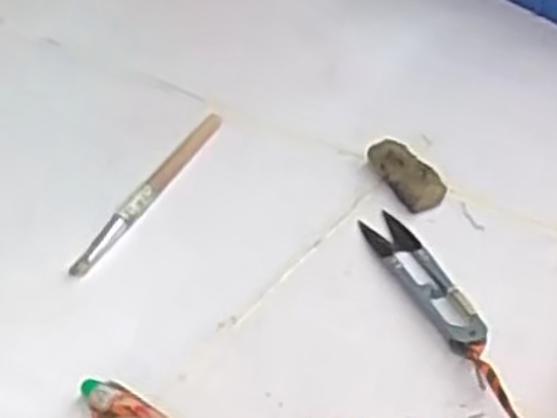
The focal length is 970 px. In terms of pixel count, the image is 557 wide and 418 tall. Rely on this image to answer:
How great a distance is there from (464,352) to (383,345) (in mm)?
36

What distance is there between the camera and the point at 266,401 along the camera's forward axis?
1.337 feet

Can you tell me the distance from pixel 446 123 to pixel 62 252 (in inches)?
8.45

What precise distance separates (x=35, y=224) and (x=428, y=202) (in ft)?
0.649

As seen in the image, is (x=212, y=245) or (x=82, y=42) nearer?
(x=212, y=245)

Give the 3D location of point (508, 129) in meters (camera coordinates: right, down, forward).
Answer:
(0.126, -0.044, 0.525)

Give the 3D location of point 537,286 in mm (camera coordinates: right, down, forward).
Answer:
(120, 35, 437)

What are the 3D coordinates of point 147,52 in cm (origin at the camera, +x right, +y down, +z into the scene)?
(-8.2, -10.0, 65.3)

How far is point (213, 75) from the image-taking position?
0.622m

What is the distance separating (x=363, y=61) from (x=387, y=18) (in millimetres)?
58

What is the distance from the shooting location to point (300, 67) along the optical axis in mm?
622

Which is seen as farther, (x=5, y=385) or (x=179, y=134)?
(x=179, y=134)

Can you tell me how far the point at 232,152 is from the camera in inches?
21.26

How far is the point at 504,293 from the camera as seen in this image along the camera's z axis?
0.431 m

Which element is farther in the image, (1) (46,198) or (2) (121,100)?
(2) (121,100)

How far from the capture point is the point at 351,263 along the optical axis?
18.18 inches

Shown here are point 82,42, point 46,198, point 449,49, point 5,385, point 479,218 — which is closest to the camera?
point 5,385

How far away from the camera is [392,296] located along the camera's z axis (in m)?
0.440

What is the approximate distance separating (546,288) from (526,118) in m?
0.132

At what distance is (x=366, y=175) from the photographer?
0.514m

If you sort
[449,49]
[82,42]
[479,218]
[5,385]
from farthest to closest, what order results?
1. [82,42]
2. [449,49]
3. [479,218]
4. [5,385]

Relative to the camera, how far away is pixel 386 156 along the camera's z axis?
50.9 cm

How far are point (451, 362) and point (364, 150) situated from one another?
0.509ft
